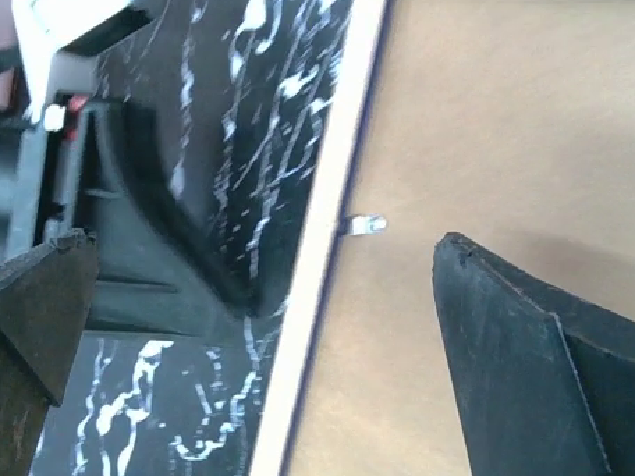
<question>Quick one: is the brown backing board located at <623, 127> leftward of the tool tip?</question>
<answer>No</answer>
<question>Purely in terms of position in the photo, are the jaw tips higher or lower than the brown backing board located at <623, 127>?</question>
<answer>Lower</answer>
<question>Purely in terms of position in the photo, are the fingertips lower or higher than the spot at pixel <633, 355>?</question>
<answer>Higher</answer>
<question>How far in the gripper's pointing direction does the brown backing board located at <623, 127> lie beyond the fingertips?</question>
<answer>About 5.8 centimetres</answer>
